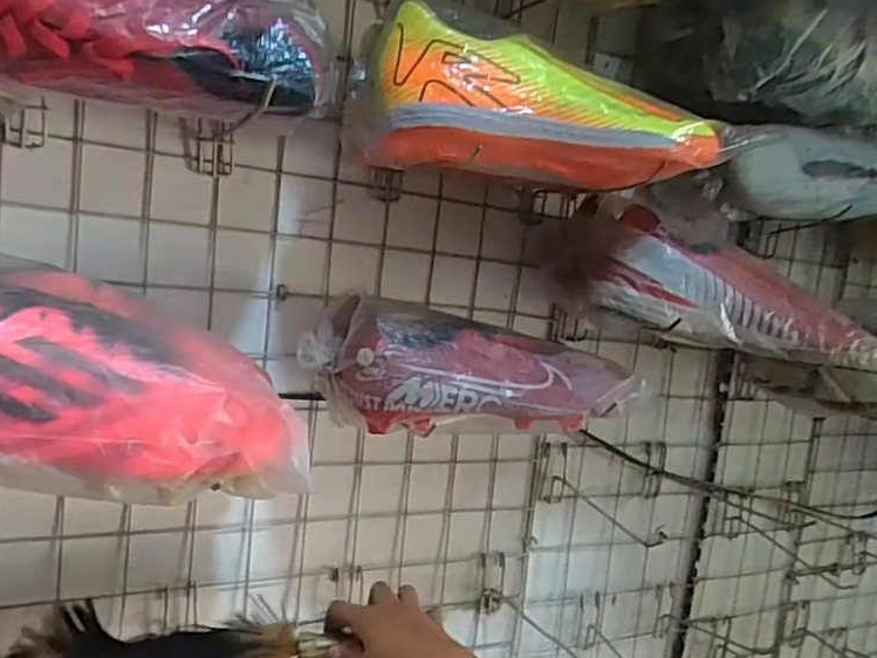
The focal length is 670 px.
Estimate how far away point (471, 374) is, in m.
0.493
